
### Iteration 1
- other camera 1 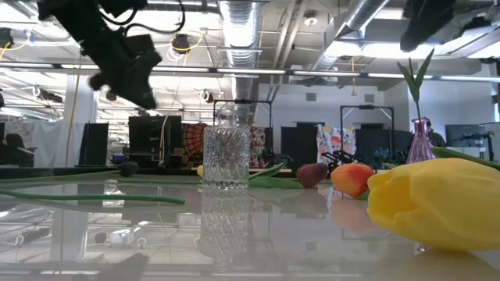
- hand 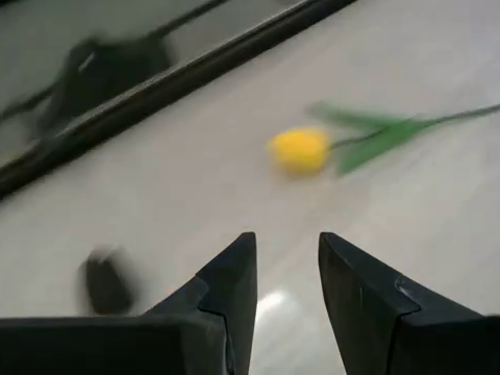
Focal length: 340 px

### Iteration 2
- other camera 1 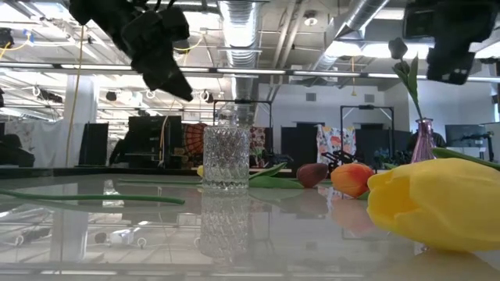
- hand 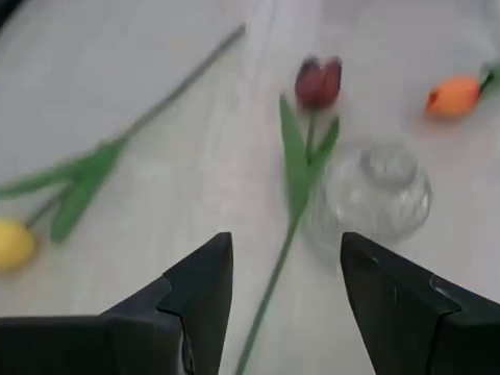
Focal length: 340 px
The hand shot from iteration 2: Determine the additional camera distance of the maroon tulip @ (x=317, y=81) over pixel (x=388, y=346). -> About 212 mm
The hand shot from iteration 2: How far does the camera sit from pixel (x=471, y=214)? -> About 269 mm
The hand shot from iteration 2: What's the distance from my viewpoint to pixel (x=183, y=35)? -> About 354 mm
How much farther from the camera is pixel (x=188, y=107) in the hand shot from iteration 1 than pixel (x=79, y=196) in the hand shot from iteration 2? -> 73 mm
